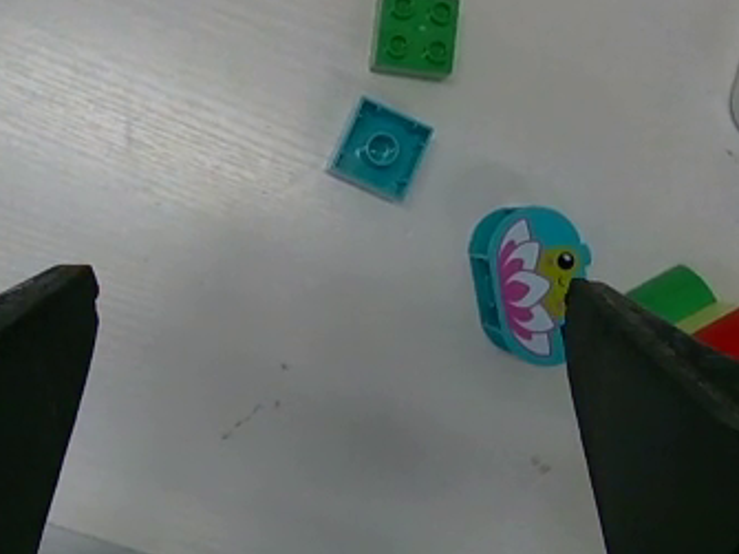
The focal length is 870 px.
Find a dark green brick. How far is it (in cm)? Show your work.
Position in the image: (415, 29)
Edges: (376, 29), (455, 39)
Size in the image = √((455 - 376)² + (39 - 29)²) = 80 px
True size ≈ 3.2 cm
Distance = focal length × true size / size in the image = 870 × 3.2 / 80 = 34.8 cm
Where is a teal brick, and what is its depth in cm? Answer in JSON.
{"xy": [380, 146], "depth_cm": 34.8}
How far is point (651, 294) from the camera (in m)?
0.366
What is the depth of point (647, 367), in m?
0.105
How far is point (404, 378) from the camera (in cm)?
36.1
